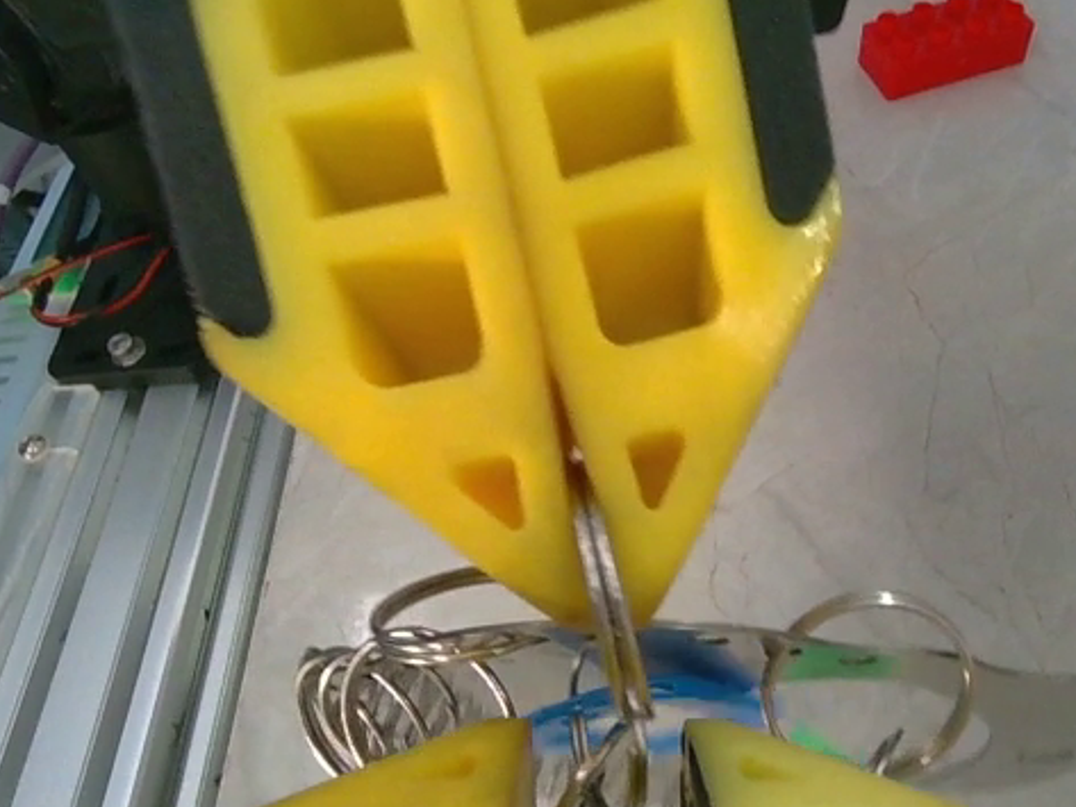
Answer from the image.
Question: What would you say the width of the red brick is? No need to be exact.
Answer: 0.04 metres

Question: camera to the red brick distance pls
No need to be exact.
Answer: 0.37 metres

